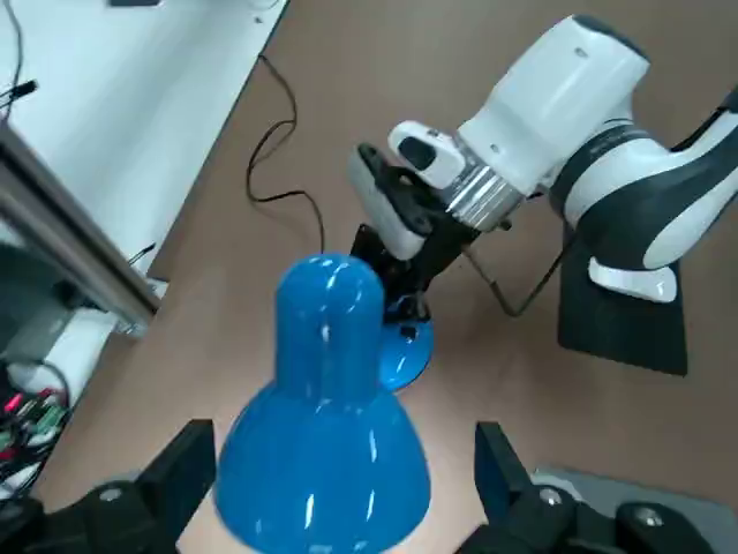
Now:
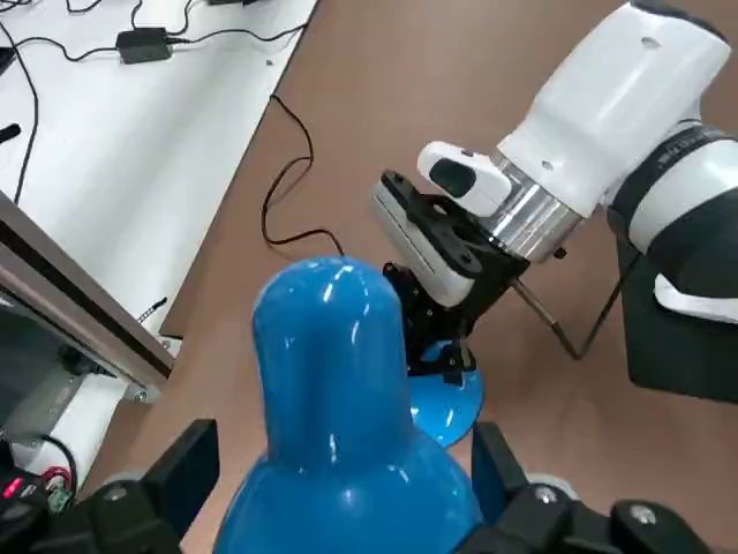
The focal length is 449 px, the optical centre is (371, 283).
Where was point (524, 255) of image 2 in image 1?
[474, 225]
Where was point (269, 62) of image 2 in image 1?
[257, 20]
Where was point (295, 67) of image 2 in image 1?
[283, 29]
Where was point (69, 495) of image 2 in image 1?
[63, 413]
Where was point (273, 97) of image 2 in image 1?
[261, 57]
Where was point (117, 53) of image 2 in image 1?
out of view
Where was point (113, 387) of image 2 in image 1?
[104, 321]
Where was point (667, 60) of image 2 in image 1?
[596, 70]
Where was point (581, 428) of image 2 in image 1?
[516, 378]
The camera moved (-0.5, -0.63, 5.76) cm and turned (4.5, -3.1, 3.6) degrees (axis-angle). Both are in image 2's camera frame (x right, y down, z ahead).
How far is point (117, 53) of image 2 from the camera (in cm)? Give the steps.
In image 1: out of view, so can't triangulate
Depth by eye ~ 85.2 cm
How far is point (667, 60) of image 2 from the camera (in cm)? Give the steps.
In image 1: (596, 70)
Lens distortion: small
With the camera's turn undone = (596, 70) rotated by (-4.5, 3.1, -3.6) degrees = (606, 92)
Disparity in x = 606 - 667 = -61 px
Pixels from centre = 606 - 371 = 235 px
Depth = (focal length * move right - pixels from centre * move ahead) / disparity = (449 * (-0.5) - 235 * 5.76) / (-61) = (-224.5 - 1353.6) / (-61) = -1578.1 / (-61) = 25.9 cm
